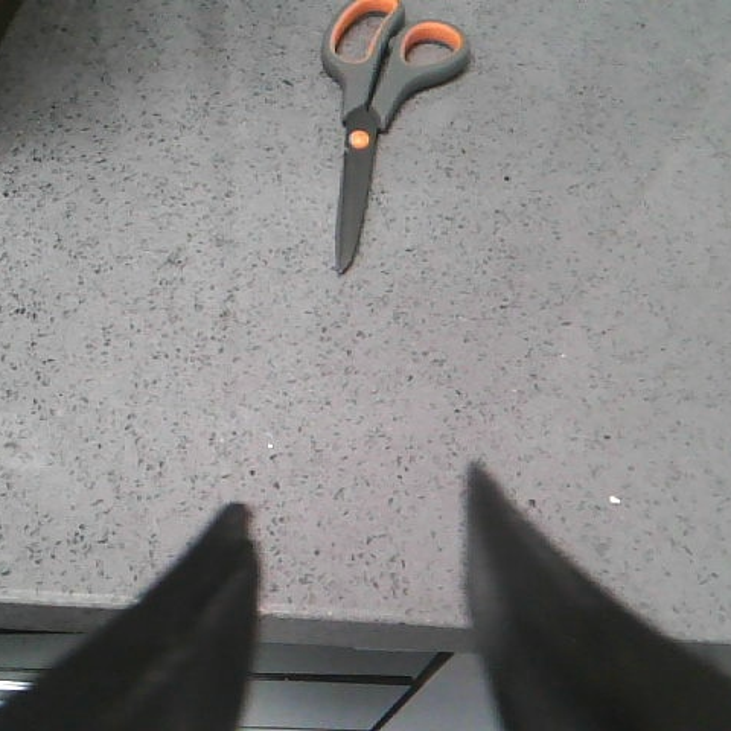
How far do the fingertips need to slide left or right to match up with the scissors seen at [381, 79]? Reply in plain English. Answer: The left/right displacement of the scissors seen at [381, 79] relative to the tool tip is 0.010 m to the right.
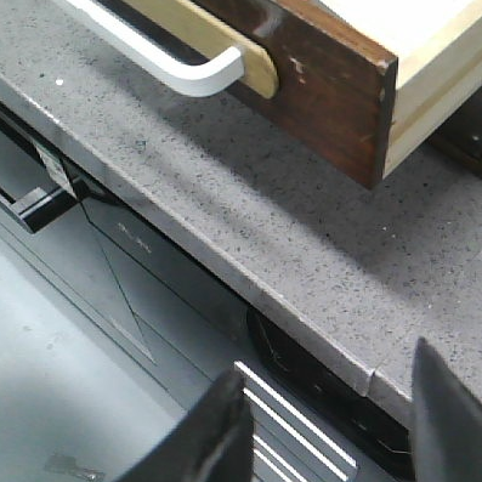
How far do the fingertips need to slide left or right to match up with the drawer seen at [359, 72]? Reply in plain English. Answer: The left/right displacement of the drawer seen at [359, 72] relative to the tool tip is 0.011 m to the right.
